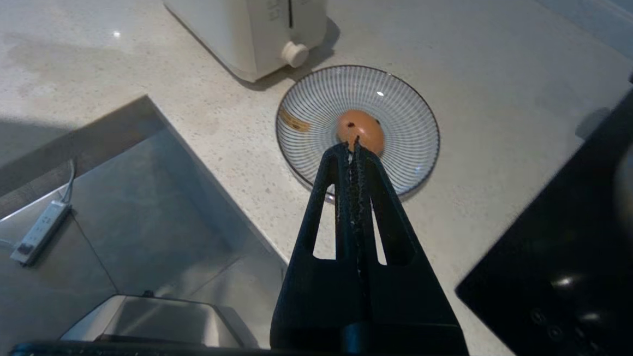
Straight-line distance, the surface at <312, 5> to the surface at <22, 36>: 37.7 cm.
The range from the camera to the surface at <430, 104> is 45.2 cm.
Of the surface at <77, 148> and the surface at <597, 92>, nearest the camera position is the surface at <77, 148>.
The surface at <22, 36> is at a depth of 44.1 cm.
The camera sees the surface at <312, 5> at a depth of 38.3 cm.
The depth of the surface at <593, 11> is 53.1 cm.
The 3D distance between the surface at <275, 93> and the surface at <593, 11> comes to 50.7 cm.
In this image, the depth of the surface at <275, 93> is roughly 43.6 cm.
